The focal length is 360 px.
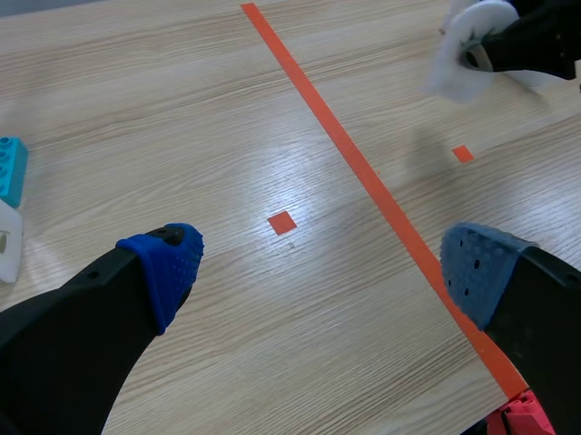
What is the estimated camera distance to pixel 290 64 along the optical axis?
1.387ft

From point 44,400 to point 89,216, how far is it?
283 millimetres

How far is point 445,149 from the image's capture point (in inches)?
15.07

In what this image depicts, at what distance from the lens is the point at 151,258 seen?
9.3 centimetres

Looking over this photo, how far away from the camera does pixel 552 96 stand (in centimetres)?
43.8

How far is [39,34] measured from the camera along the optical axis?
0.410 metres

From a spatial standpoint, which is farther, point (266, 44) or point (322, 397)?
point (266, 44)

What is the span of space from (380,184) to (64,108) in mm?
333

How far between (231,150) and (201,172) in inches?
1.51

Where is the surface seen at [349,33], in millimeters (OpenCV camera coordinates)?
(73, -249, 460)

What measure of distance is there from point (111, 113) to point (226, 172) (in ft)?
0.464

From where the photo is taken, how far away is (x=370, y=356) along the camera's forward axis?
27.7 cm

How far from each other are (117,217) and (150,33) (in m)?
0.256

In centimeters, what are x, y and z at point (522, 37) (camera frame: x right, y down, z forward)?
(16.6, -13.6, 25.7)

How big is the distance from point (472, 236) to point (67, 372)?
10.2 cm

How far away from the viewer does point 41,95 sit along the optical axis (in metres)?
0.369

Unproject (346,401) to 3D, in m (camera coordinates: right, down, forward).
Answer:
(0.039, 0.130, 0.261)

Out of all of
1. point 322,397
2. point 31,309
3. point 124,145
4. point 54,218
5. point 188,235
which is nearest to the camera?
point 31,309

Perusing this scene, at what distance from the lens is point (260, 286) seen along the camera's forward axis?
29.5 centimetres

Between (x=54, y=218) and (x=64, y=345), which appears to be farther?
(x=54, y=218)

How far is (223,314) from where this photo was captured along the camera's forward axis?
0.926 ft

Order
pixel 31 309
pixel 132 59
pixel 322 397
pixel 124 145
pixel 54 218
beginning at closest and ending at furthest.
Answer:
pixel 31 309 < pixel 322 397 < pixel 54 218 < pixel 124 145 < pixel 132 59
